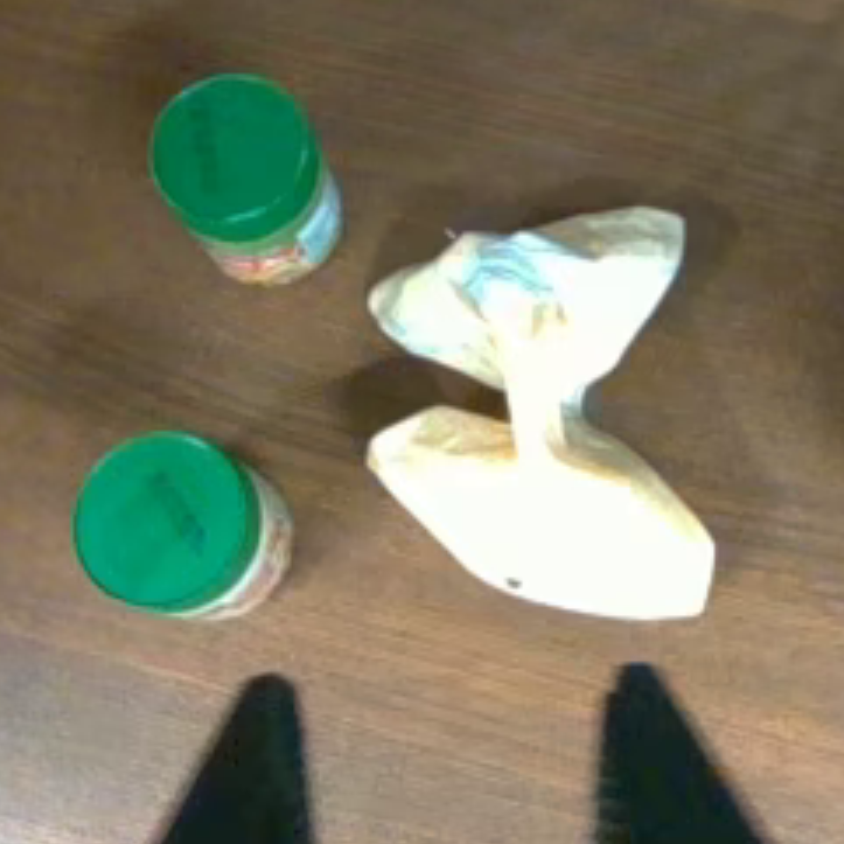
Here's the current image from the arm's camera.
The green lid seen at (162, 506) has a width of 67 mm.
